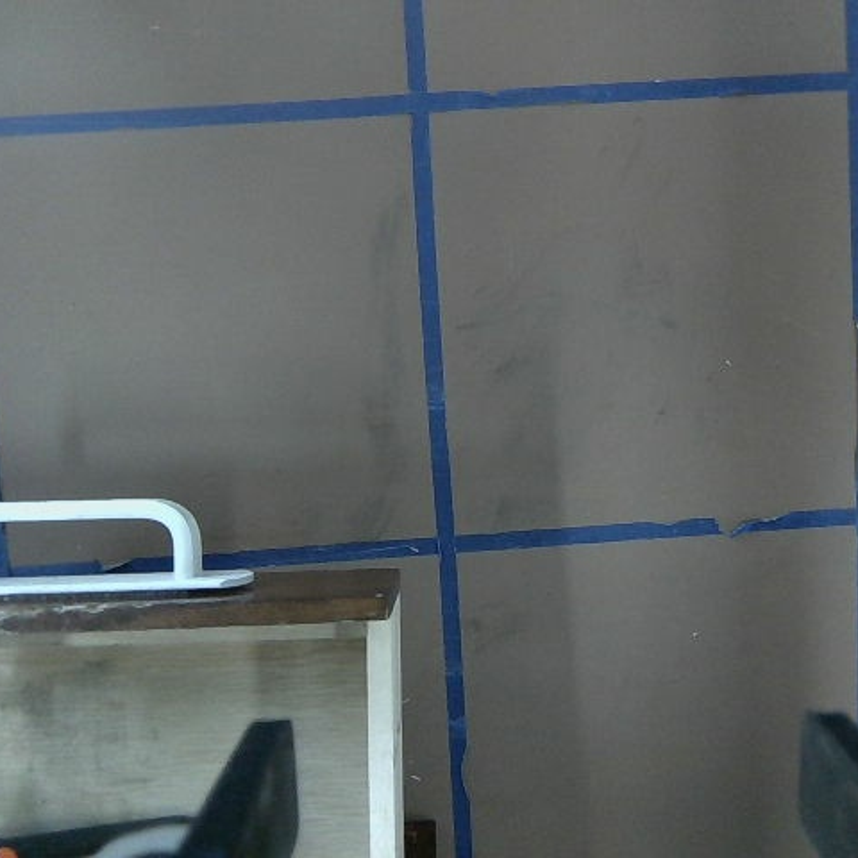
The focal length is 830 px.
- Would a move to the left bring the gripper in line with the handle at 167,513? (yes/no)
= yes
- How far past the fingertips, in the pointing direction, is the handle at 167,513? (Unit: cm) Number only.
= 15.6
